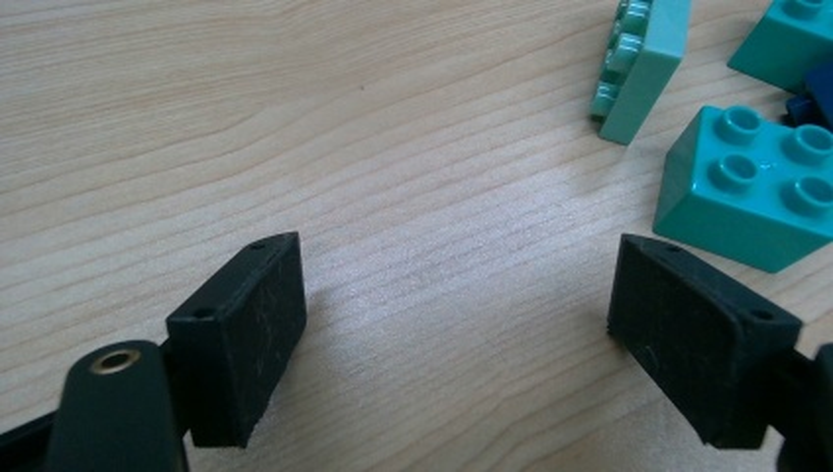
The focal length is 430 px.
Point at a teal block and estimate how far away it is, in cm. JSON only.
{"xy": [745, 207], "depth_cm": 9.7}
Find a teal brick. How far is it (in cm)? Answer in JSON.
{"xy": [784, 48], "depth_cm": 13.5}
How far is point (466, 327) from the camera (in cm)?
10.3
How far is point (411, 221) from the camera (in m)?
0.118
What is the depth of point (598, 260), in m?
0.112
